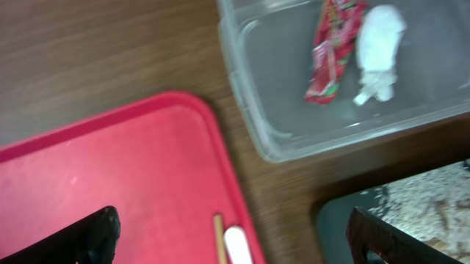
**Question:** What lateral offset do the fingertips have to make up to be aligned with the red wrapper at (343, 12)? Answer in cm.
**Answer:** Estimate: 12.7 centimetres to the right.

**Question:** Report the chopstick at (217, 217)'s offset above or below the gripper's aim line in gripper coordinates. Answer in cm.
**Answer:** The gripper should go 12.6 centimetres down.

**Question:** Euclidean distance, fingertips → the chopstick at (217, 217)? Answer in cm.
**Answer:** Distance is 18.1 centimetres.

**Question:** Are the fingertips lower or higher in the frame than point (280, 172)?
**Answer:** The fingertips are lower in the frame.

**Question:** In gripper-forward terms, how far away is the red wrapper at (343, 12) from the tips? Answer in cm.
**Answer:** Estimated 23.7 centimetres.

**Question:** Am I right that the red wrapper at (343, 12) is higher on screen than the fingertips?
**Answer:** Yes.

